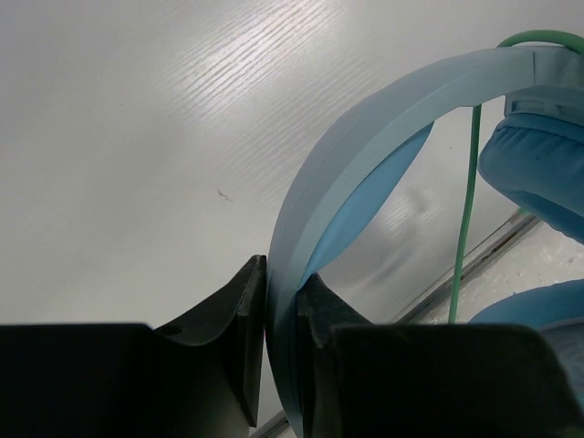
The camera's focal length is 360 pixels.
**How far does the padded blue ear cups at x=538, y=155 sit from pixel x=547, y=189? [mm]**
13 mm

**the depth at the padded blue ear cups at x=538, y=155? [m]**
0.13 m

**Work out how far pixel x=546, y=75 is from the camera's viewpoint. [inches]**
4 in

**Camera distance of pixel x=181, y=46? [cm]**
29 cm

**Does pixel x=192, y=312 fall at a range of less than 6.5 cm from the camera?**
No

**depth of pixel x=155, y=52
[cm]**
28 cm

